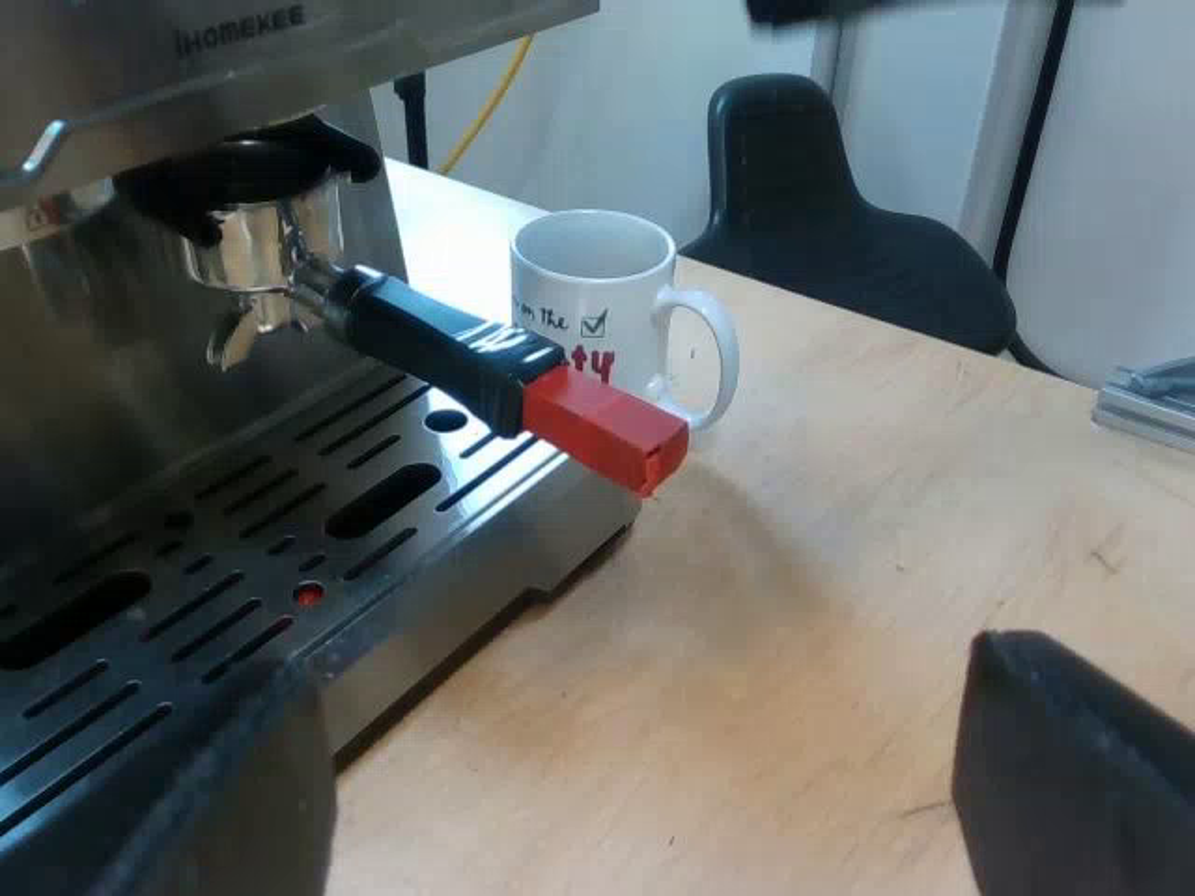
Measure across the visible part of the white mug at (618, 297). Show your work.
Physical size ~ 12.5 cm
Edges: (512, 242), (738, 360)
Size in the image = sqrt((738 - 512)**2 + (360 - 242)**2) = 255 px
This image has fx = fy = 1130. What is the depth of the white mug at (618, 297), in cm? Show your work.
Depth = focal length * physical size / size in the image = 1130 * 12.5 / 255 = 55.4 cm
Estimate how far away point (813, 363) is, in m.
0.655
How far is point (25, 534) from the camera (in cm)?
40.4
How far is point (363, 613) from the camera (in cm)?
39.4
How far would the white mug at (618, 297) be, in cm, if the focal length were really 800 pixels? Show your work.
Depth = focal length * physical size / size in the image = 800 * 12.5 / 255 = 39.2 cm
